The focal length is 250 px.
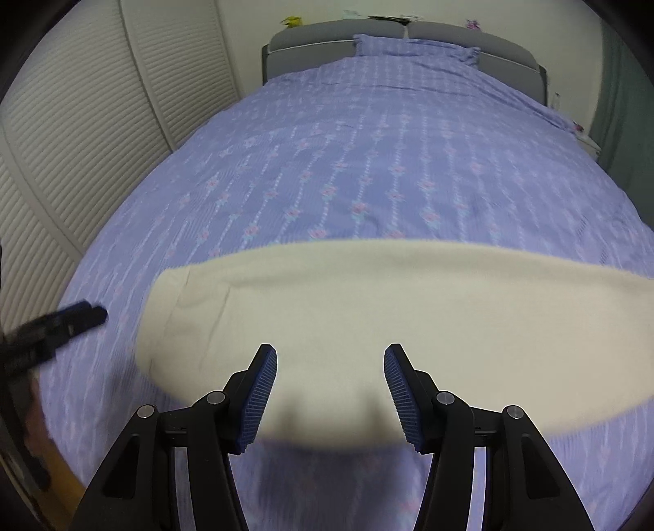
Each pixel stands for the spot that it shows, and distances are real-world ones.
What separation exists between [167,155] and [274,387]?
1584 mm

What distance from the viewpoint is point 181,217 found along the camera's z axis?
407 millimetres

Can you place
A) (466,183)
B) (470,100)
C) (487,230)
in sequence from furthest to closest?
(470,100), (466,183), (487,230)

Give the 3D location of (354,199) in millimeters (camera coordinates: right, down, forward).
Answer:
(35, -117, 354)

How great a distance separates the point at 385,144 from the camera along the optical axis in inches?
17.41

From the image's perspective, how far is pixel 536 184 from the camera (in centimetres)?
34.9

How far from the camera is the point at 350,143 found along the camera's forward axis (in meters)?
0.46

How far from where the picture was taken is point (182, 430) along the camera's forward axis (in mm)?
62

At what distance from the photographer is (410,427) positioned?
0.248 feet

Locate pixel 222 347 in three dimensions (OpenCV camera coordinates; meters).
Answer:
(-0.111, 0.069, 0.235)

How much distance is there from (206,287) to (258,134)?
0.47 metres

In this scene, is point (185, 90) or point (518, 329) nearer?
point (518, 329)

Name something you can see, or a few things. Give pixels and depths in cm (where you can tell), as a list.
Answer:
- louvred door (82, 122)
- bed (388, 163): 40.2 cm
- grey headboard (412, 32)

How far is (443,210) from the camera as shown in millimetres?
325

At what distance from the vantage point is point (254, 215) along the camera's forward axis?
1.211ft

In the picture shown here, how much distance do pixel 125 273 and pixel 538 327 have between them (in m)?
0.64

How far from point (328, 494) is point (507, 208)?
44.4 cm

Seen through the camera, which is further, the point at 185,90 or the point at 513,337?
the point at 185,90
